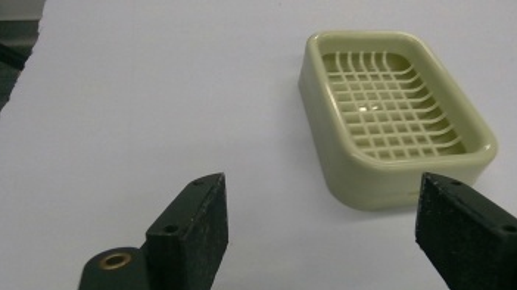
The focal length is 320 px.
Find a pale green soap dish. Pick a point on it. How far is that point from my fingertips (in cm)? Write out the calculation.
Where the fingertips would meet: pixel (316, 198), depth ≈ 11.4 cm
Pale green soap dish: pixel (398, 125), depth ≈ 18.9 cm
Forward = object depth - fingertip depth = 18.9 - 11.4 = 7.5 cm
Right of the fingertips ≈ 5.5 cm
Down from the fingertips ≈ -3.8 cm
Straight-line distance = √(forward² + right² + down²) = √(7.5² + 5.5² + (-3.8)²) = 10.0 cm
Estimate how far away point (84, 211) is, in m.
0.16
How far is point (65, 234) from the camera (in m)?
0.15
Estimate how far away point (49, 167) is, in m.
0.17
